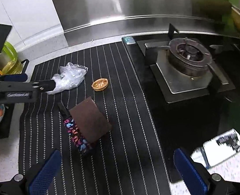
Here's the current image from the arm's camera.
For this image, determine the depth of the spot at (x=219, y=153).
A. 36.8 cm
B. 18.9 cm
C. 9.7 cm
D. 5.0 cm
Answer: B. 18.9 cm
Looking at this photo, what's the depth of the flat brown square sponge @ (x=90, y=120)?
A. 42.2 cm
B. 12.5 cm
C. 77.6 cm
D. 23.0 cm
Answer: D. 23.0 cm
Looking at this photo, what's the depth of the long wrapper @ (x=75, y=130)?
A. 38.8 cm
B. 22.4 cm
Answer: B. 22.4 cm
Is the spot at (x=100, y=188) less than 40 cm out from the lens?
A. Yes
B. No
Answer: A. Yes
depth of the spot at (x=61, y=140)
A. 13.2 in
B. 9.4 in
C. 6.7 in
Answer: B. 9.4 in
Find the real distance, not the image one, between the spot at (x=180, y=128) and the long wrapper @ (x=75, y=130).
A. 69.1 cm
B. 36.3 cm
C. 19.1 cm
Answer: C. 19.1 cm
